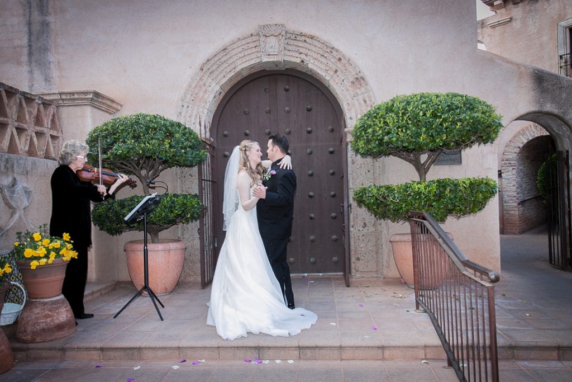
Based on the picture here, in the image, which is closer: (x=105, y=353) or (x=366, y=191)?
(x=105, y=353)

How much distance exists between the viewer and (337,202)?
6.73 metres

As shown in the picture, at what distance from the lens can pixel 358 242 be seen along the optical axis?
6262 millimetres

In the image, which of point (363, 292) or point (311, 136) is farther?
point (311, 136)

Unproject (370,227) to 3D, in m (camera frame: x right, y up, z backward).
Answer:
(1.24, -0.54, -6.25)

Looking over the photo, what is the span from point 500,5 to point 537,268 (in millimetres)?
12168

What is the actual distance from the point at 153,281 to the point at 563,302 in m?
4.89

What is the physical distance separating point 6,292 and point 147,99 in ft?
11.7

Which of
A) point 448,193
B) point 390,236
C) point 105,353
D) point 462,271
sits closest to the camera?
point 462,271

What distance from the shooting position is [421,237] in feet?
14.2

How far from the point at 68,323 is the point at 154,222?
61.0 inches

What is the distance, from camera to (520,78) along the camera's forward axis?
606cm

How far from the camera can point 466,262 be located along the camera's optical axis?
284cm

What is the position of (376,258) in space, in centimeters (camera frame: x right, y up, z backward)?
(134, -99, -624)

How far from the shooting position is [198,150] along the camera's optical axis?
18.5 feet

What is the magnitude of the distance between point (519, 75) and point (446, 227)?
2.41 metres

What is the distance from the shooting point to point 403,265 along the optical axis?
18.0 ft

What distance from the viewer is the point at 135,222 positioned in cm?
534

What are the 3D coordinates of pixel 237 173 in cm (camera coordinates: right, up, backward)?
(-52, 18, -447)

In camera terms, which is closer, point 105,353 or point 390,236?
point 105,353

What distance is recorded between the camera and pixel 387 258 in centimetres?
625

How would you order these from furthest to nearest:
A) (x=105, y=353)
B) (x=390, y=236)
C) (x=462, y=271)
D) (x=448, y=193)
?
1. (x=390, y=236)
2. (x=448, y=193)
3. (x=105, y=353)
4. (x=462, y=271)

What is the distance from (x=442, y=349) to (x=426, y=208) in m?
1.89
